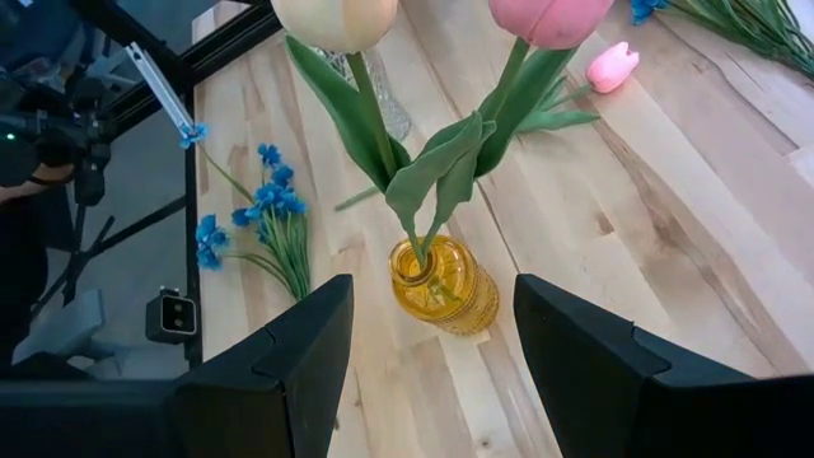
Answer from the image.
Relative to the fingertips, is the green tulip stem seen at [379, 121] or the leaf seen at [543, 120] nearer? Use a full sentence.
Of the leaf seen at [543, 120] and the green tulip stem seen at [379, 121], the fingertips are closer to the green tulip stem.

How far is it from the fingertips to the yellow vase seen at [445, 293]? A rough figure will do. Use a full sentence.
The Euclidean distance from the gripper fingertips to the yellow vase seen at [445, 293] is 18 centimeters.

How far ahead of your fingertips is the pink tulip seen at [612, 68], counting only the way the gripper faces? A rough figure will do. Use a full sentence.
The remaining forward travel before the fingers are even with the pink tulip seen at [612, 68] is 30 centimeters.

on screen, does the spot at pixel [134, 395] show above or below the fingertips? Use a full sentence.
The spot at pixel [134, 395] appears below the fingertips in the image.

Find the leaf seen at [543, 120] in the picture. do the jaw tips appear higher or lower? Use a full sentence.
In the picture, the jaw tips appear lower than the leaf seen at [543, 120].

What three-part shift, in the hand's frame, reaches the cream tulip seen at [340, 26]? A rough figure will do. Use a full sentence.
Relative to the gripper's fingertips, the cream tulip seen at [340, 26] is positioned 3 centimeters to the left, 7 centimeters up and 1 centimeter forward.

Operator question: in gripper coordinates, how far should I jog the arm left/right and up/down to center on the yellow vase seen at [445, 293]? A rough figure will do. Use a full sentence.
Move the gripper 2 centimeters to the right and 9 centimeters down.

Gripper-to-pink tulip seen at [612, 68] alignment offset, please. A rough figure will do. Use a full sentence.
The sideways and vertical offset from the gripper's axis to the pink tulip seen at [612, 68] is 18 centimeters to the right and 6 centimeters up.

